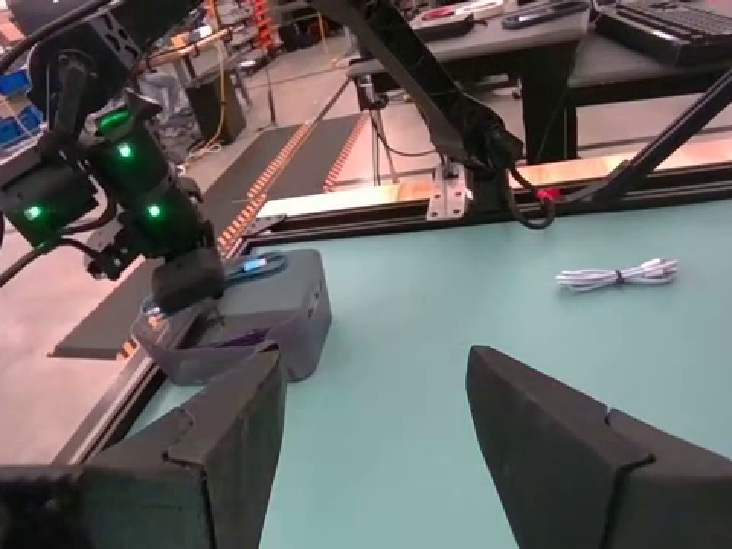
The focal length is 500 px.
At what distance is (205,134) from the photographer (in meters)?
4.472

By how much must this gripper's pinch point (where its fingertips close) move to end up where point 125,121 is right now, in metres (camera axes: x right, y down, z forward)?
(-0.197, -0.144, 0.278)

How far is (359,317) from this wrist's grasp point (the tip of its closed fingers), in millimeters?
471

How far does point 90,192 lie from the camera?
395 millimetres

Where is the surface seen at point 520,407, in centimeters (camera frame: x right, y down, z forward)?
(2.6, 2.2, 8.4)

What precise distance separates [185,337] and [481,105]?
1.512 ft

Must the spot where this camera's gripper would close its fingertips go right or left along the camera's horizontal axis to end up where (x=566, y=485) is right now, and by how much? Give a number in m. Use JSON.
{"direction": "right", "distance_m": 0.026}

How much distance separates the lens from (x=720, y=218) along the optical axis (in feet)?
1.923

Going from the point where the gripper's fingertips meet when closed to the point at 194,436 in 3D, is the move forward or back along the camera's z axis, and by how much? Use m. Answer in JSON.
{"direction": "back", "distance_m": 0.047}

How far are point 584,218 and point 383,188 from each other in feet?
1.061

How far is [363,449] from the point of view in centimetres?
42.8

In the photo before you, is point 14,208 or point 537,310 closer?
point 14,208

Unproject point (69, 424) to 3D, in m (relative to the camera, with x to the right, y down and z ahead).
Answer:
(-1.149, 0.583, 1.827)

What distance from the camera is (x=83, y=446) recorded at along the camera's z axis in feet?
1.582

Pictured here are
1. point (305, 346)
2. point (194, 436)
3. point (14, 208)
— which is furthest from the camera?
point (305, 346)

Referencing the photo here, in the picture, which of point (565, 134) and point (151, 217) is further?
point (565, 134)

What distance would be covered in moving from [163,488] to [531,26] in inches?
43.86

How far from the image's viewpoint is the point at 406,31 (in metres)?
0.505

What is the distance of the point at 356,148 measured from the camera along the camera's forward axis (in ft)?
11.380

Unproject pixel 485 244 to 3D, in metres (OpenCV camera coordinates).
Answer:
(0.153, -0.038, 0.647)

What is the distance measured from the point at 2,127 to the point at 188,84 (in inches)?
95.78

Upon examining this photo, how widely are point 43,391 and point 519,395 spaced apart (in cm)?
247.3

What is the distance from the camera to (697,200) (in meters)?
0.619

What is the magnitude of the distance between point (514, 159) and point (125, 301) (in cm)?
241.1

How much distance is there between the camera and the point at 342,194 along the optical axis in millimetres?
869

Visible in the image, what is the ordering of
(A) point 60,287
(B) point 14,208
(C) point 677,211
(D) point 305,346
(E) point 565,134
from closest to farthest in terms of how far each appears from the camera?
(B) point 14,208 → (D) point 305,346 → (C) point 677,211 → (E) point 565,134 → (A) point 60,287

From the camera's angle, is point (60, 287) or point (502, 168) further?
point (60, 287)
